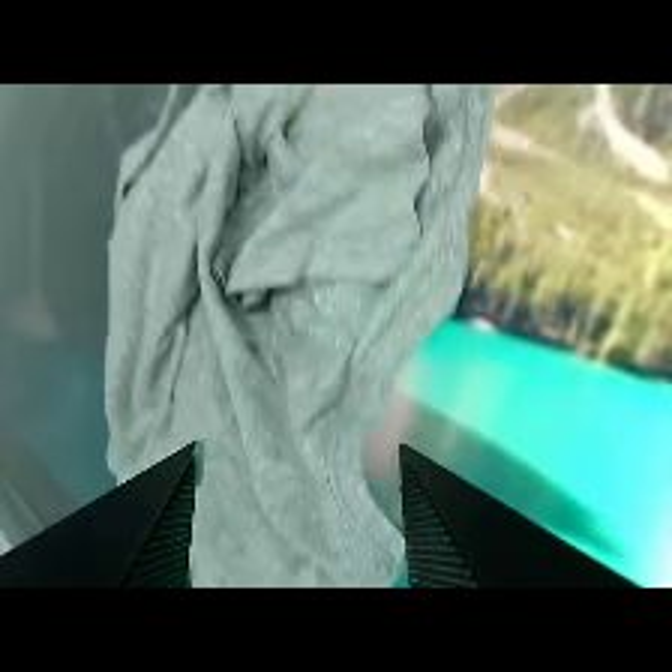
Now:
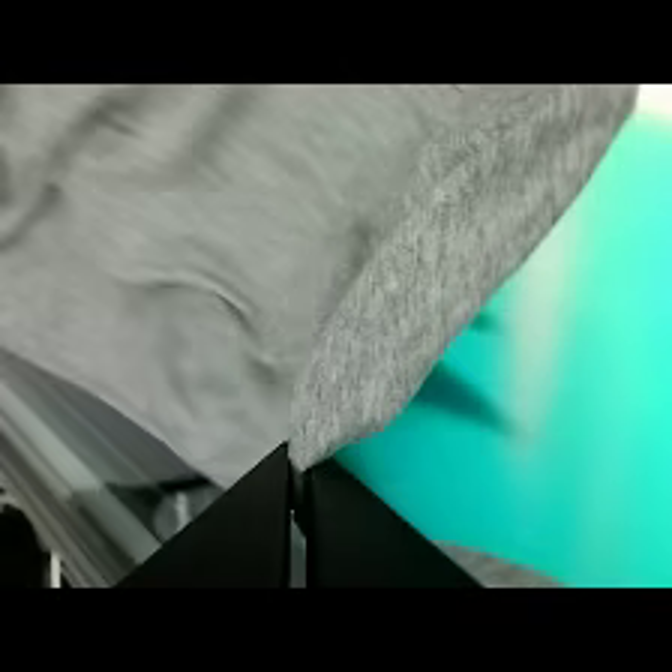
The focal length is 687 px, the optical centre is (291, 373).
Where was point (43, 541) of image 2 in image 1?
out of view
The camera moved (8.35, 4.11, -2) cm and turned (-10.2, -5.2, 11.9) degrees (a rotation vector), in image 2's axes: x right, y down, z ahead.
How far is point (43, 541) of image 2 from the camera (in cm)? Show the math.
Match in image 1: out of view, so can't triangulate
Depth ≈ 67.8 cm
